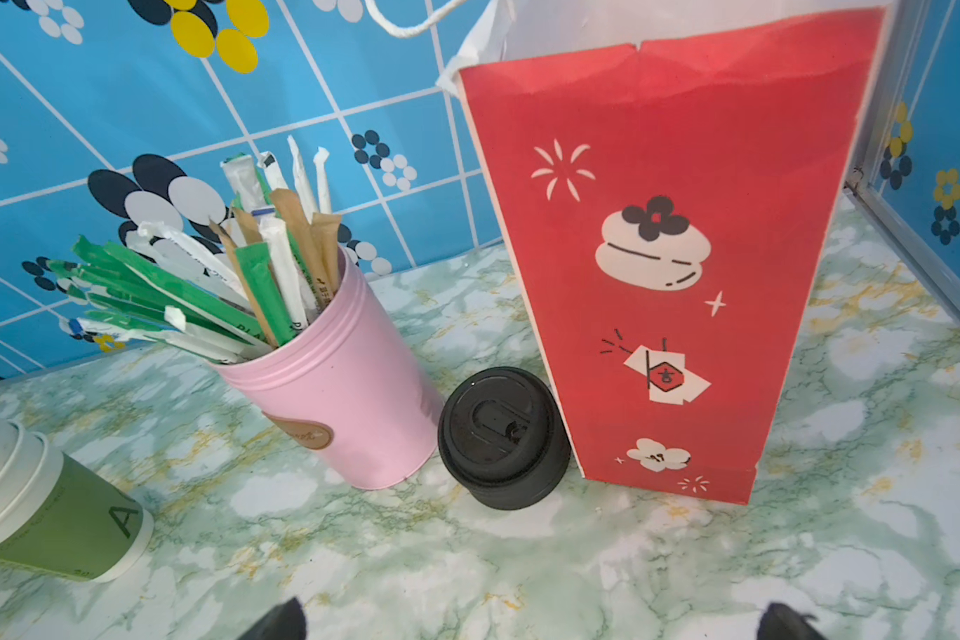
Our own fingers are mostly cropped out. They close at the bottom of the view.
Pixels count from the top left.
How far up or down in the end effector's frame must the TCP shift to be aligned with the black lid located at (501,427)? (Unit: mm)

down by 92 mm

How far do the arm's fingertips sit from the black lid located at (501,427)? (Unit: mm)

227 mm

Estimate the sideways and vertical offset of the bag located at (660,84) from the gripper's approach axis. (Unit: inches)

right by 1.5 in, up by 3.7 in

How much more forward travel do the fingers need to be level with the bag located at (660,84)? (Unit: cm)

8.6 cm

